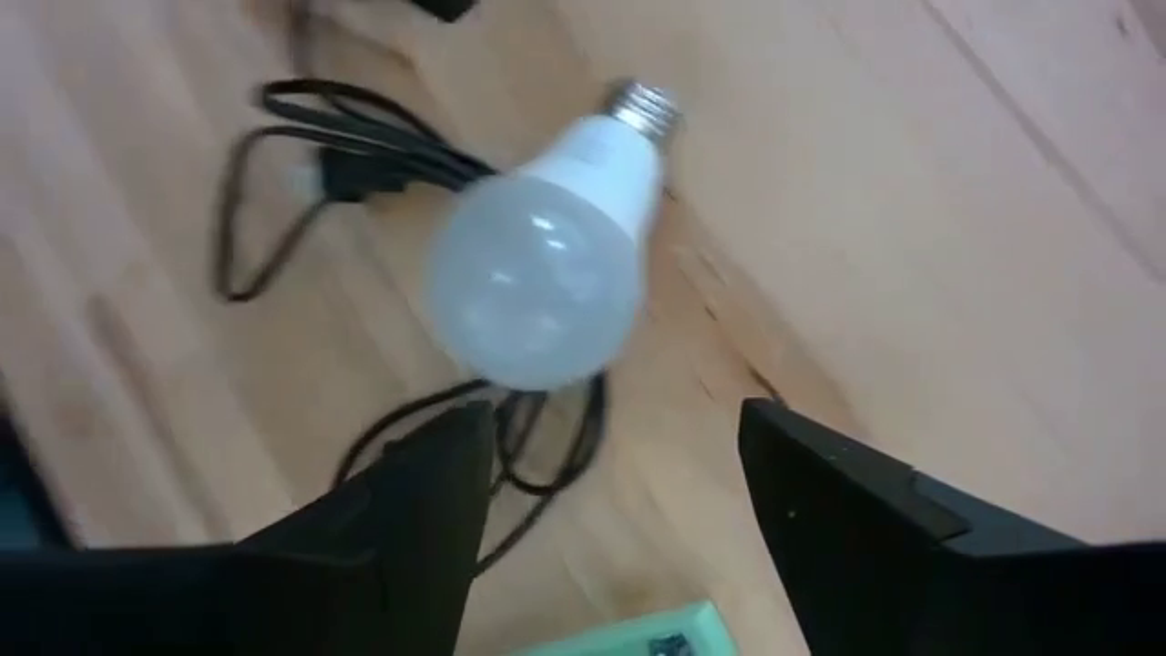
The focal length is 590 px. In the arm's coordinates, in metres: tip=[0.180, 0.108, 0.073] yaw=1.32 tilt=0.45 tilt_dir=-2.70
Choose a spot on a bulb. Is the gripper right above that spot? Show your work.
Bulb: pixel (536, 257)
Spot straight below the gripper: (691, 377)
Error right in the image ≈ -0.030 m
Error up in the image ≈ 0.034 m
Image right, in the arm's axes = (cos(yaw), sin(yaw)) = (cos(1.32), sin(1.32)) = (0.248, 0.969)
Image up, in the arm's axes = (-sin(yaw), cos(yaw)) = (-0.969, 0.248)
Move = error right · image right + error up · image up = -0.030 · (0.248, 0.969) + 0.034 · (-0.969, 0.248) = (-0.040, -0.021) m
Target = tip + move = (0.180, 0.108) + (-0.040, -0.021) = (0.140, 0.087) m
Length of the move = √((-0.040)² + (-0.021)²) = 0.045 m
Lined up (within 0.02 m)? 0.045 ≥ 0.02, so no
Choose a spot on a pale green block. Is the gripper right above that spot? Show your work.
Pale green block: pixel (698, 622)
Spot straight below the gripper: (691, 377)
Error right in the image ≈ 0.004 m
Error up in the image ≈ -0.075 m
Image right, in the arm's axes = (cos(yaw), sin(yaw)) = (cos(1.32), sin(1.32)) = (0.248, 0.969)
Image up, in the arm's axes = (-sin(yaw), cos(yaw)) = (-0.969, 0.248)
Move = error right · image right + error up · image up = 0.004 · (0.248, 0.969) + (-0.075) · (-0.969, 0.248) = (0.074, -0.015) m
Target = tip + move = (0.180, 0.108) + (0.074, -0.015) = (0.254, 0.093) m
Length of the move = √(0.074² + (-0.015)²) = 0.076 m
Lined up (within 0.02 m)? 0.076 ≥ 0.02, so no
